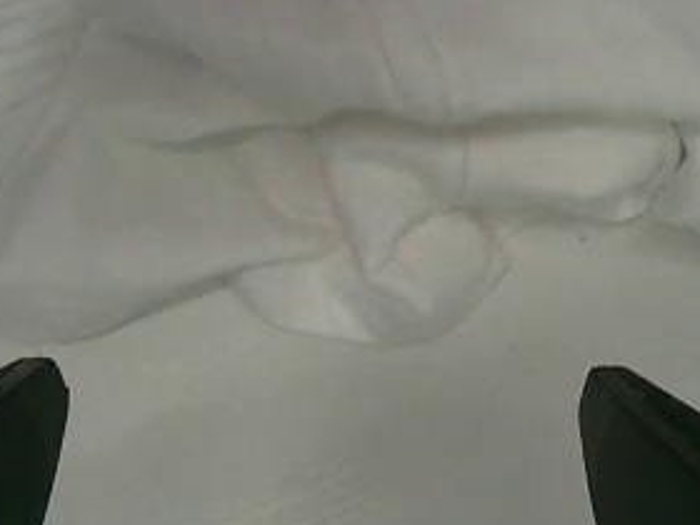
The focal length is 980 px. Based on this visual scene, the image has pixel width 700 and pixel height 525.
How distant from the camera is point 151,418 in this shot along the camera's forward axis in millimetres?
277

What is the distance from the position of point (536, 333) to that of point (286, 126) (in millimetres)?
103

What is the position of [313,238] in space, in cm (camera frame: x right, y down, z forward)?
(-1.0, -0.6, 26.8)

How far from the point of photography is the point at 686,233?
0.996 feet

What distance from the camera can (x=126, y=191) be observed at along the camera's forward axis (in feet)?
0.824

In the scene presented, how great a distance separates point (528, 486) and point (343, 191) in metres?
0.112

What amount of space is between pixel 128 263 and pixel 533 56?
115 mm

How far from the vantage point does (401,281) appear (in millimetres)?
278

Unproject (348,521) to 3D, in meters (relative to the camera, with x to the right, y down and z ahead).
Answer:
(0.000, 0.077, 0.290)

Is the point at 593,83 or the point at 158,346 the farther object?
the point at 158,346

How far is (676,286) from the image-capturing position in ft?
0.998

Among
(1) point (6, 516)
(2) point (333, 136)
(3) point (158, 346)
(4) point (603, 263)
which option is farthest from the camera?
(4) point (603, 263)

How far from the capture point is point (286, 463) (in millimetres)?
285

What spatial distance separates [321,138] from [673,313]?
0.421ft

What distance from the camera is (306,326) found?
0.925 ft

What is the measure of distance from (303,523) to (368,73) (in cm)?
13.4

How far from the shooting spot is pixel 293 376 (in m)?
0.284

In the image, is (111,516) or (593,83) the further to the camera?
(111,516)

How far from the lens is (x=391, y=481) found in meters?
0.292

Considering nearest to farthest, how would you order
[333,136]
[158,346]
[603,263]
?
[333,136]
[158,346]
[603,263]

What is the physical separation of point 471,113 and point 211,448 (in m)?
0.125

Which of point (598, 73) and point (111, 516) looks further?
point (111, 516)

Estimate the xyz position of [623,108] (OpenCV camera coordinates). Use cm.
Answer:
(6.5, -3.6, 23.1)
